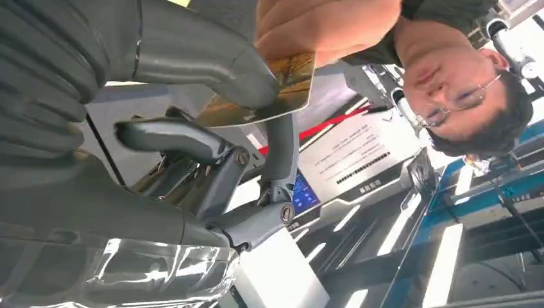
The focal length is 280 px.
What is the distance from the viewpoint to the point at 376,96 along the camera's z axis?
338.7 centimetres

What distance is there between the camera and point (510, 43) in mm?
1467

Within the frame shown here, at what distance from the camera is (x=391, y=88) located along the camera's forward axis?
179.9 centimetres

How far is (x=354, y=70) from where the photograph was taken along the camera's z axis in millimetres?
3434

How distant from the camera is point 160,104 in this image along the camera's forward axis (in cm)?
223.1

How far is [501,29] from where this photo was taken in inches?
58.51

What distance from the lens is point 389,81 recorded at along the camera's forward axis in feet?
5.94

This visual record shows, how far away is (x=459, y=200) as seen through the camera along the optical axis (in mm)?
4064

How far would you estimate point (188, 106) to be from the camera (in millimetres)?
1524
